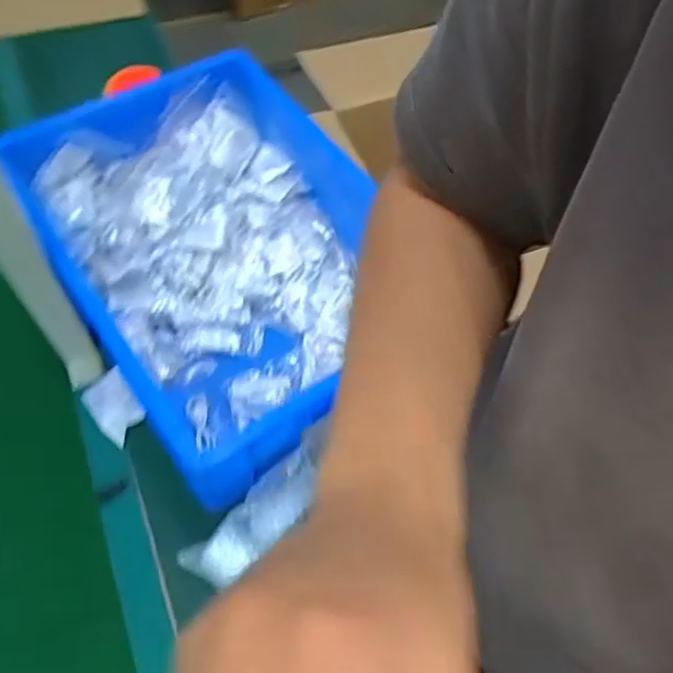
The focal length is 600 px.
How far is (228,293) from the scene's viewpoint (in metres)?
0.780

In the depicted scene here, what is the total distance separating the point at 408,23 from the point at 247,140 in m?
2.071

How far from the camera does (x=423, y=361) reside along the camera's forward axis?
0.267 meters

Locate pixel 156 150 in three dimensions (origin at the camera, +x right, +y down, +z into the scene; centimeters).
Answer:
(-24.0, -24.7, 79.6)

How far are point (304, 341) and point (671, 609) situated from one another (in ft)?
1.704

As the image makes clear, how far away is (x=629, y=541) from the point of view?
26.7 centimetres

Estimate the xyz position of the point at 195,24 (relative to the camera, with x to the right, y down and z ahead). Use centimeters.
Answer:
(-50.4, -110.8, 214.2)

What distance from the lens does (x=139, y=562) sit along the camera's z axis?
617 millimetres

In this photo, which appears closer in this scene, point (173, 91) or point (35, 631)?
point (35, 631)

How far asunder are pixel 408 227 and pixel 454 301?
0.053 m

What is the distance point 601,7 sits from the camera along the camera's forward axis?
18.4 cm

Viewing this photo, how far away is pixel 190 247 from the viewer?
0.776 meters

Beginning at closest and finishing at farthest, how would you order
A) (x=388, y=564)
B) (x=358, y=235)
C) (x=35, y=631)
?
(x=388, y=564) < (x=35, y=631) < (x=358, y=235)

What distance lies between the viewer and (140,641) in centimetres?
58.3

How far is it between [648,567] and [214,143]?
68.8 cm

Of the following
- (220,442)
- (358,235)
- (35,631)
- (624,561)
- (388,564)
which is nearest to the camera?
(388,564)

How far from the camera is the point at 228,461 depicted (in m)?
0.687

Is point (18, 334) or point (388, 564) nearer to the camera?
point (388, 564)

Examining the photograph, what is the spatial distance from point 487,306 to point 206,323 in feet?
1.720

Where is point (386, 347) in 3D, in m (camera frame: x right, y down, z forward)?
(0.023, 0.005, 0.275)

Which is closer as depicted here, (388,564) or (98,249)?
(388,564)

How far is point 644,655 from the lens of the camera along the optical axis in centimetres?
28.6

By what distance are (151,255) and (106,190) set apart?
0.382ft
